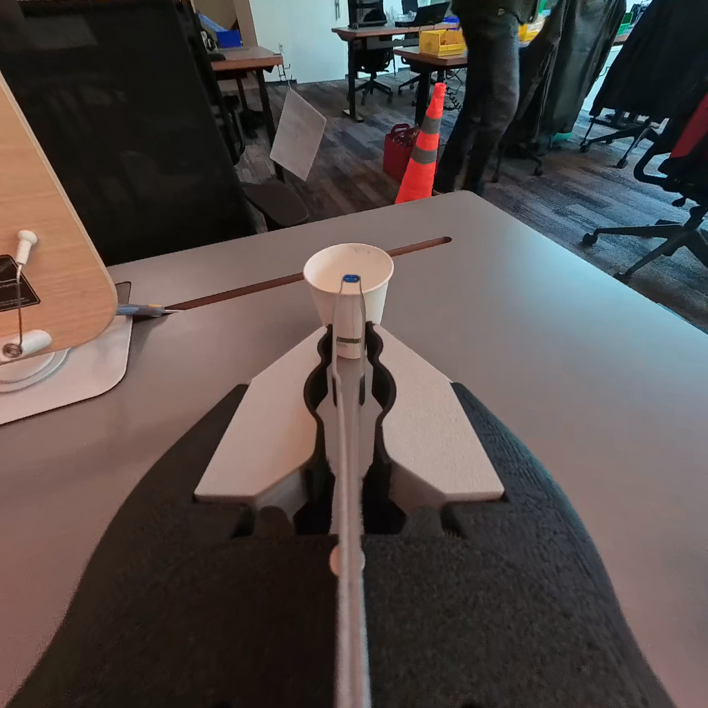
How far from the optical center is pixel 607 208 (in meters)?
1.997

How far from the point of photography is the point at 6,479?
283 mm

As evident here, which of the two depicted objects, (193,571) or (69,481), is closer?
(193,571)

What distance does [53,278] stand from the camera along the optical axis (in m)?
0.244

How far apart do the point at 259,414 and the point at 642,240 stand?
8.098 feet

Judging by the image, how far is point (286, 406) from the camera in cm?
8.6

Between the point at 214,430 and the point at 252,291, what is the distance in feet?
1.363

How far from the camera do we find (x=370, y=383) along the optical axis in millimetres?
336

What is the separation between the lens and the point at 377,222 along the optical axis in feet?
1.905

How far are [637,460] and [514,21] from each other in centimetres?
212.0

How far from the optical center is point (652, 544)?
23.2 centimetres

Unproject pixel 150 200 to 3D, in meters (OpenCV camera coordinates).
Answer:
(-0.494, -0.373, 0.722)

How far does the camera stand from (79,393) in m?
0.339

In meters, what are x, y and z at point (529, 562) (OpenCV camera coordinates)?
(0.031, 0.037, 0.053)

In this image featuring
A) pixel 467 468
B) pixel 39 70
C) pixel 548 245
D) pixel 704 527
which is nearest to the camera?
pixel 467 468

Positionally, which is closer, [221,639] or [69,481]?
[221,639]

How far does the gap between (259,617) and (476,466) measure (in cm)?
5.2

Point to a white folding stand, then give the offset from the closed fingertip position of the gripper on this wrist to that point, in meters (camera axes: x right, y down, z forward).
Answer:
(25,246), offset (-0.246, -0.066, 0.070)
